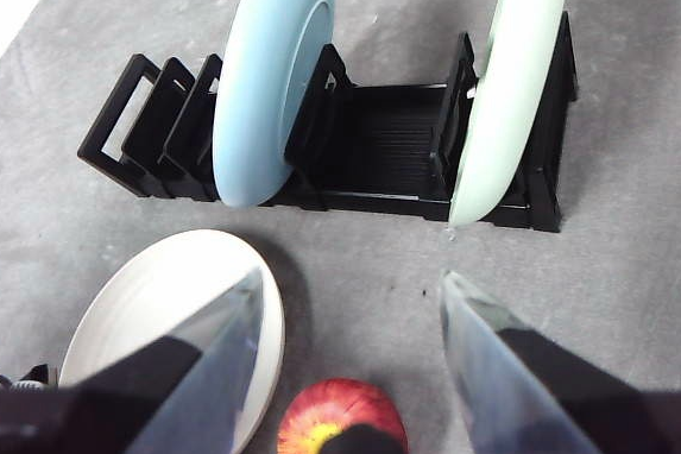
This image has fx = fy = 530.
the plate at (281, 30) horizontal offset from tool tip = left by 40 millimetres
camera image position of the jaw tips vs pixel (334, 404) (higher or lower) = higher
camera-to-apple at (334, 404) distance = 290 millimetres
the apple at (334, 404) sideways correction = left by 10 millimetres
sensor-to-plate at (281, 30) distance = 304 millimetres
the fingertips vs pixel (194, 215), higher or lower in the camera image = lower
